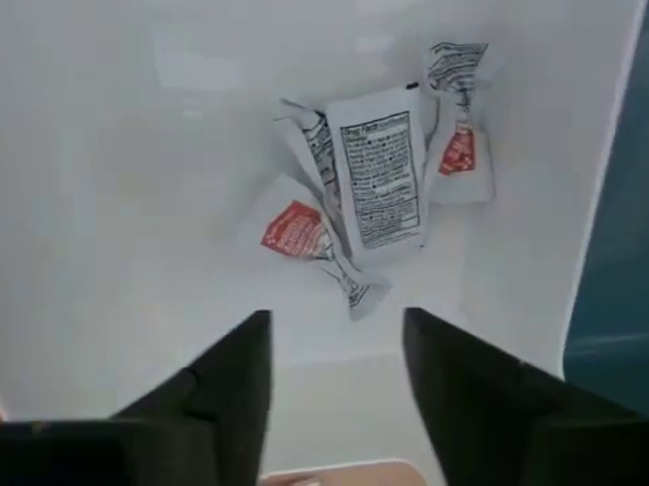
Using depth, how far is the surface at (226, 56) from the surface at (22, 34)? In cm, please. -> Approx. 5.9 cm
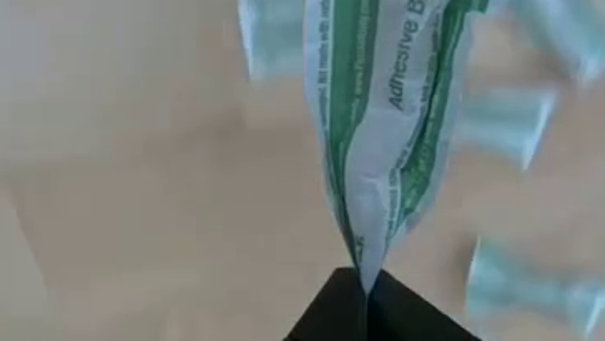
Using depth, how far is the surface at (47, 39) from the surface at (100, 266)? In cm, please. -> Approx. 8.7 cm
